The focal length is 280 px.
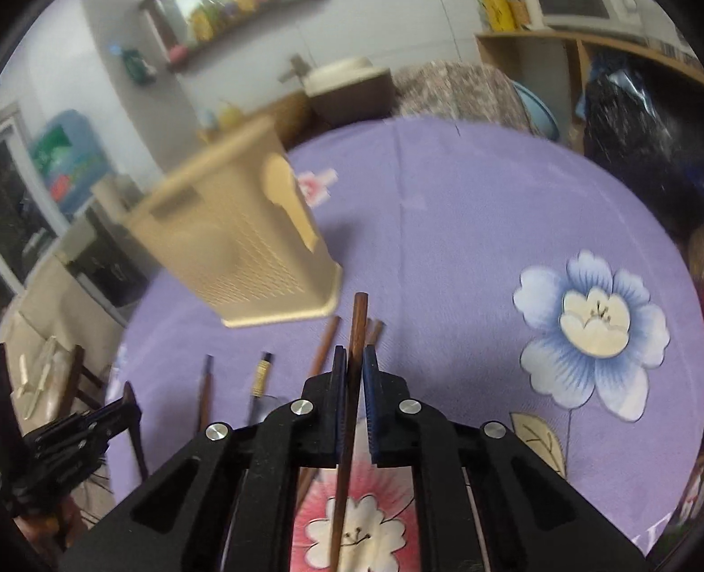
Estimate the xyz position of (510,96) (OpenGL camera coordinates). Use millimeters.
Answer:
(442, 530, -535)

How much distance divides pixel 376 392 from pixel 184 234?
0.549ft

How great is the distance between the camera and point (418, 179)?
32.3 centimetres

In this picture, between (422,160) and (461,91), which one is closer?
(422,160)

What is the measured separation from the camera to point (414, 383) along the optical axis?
168mm

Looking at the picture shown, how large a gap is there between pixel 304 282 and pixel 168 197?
0.12 meters

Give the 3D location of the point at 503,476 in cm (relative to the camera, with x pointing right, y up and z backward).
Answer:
(3.4, -4.3, -4.3)

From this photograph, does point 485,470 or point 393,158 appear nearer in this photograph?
point 485,470

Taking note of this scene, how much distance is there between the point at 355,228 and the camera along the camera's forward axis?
29.9cm

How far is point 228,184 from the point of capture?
0.449ft

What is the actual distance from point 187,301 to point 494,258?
0.37 metres

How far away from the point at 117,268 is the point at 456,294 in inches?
42.54

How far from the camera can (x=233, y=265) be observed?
0.19 m

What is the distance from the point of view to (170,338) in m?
0.29

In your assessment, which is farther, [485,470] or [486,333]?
[486,333]

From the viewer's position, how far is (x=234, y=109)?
0.92 m

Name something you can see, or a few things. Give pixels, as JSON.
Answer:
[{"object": "single brown chopstick", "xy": [356, 326]}]

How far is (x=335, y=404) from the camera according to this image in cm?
7.9
